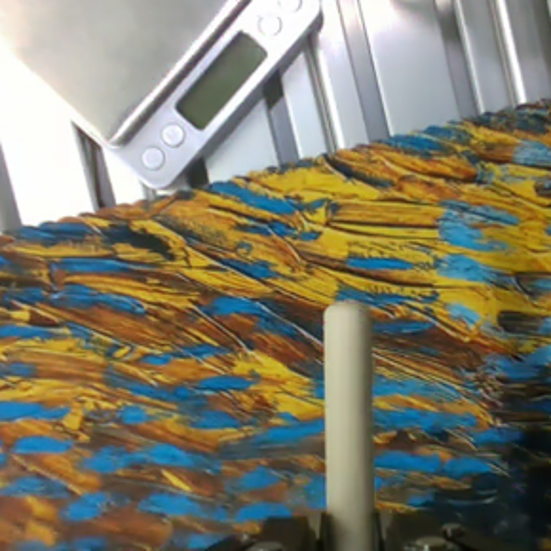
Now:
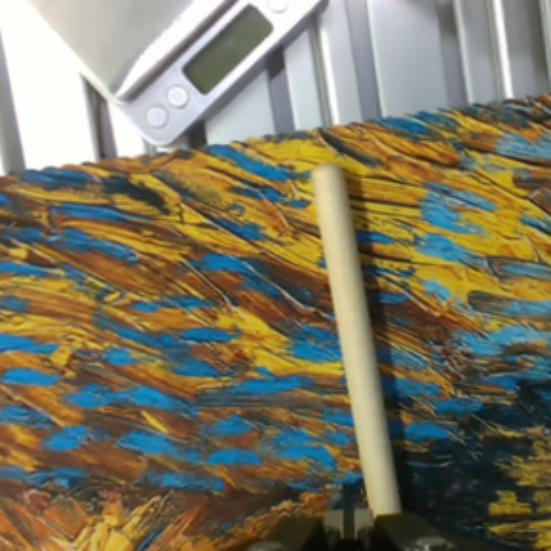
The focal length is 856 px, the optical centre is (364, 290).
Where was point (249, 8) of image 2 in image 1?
[241, 35]
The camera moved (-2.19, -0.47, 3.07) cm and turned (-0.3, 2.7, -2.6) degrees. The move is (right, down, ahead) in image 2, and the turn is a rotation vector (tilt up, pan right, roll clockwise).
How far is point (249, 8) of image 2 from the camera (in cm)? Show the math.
Match in image 1: (241, 35)
Lens distortion: small
Corrected for the turn = (241, 35) rotated by (0.3, -2.7, 2.6) degrees = (211, 22)
Parallax in x = 211 - 249 = -38 px
Pixels from centre = 211 - 364 = -153 px
Depth = (focal length × move right - pixels from centre × move ahead) / parallax = (856 × (-2.19) - (-153) × 3.07) / (-38) = (-1874.64 - (-469.71)) / (-38) = -1404.93 / (-38) = 37.0 cm
